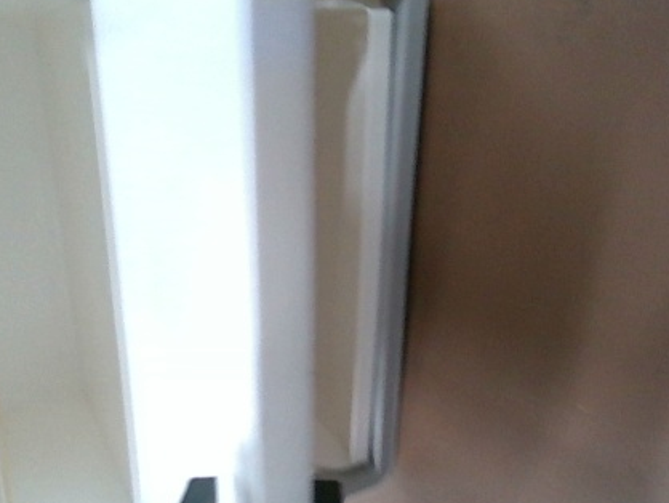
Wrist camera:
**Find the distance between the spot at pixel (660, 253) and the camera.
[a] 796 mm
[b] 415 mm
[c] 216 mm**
[c] 216 mm

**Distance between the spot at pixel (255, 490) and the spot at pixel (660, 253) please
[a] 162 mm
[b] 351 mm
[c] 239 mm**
[a] 162 mm

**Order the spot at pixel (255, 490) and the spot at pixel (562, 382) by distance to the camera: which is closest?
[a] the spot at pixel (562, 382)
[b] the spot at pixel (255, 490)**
[b] the spot at pixel (255, 490)

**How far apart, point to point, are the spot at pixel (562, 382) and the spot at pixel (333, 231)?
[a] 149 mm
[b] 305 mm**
[a] 149 mm

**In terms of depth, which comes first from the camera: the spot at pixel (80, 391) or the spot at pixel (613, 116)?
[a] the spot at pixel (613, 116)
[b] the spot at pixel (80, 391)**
[a] the spot at pixel (613, 116)

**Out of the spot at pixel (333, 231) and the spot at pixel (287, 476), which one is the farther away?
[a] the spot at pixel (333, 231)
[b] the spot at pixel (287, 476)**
[a] the spot at pixel (333, 231)

